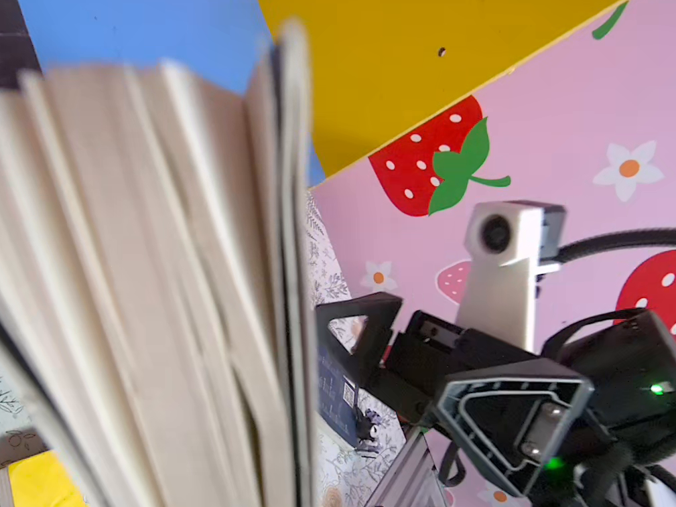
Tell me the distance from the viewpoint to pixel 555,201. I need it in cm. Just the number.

65.9

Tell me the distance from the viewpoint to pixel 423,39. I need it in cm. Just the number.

39.7

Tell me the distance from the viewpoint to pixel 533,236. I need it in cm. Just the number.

27.6

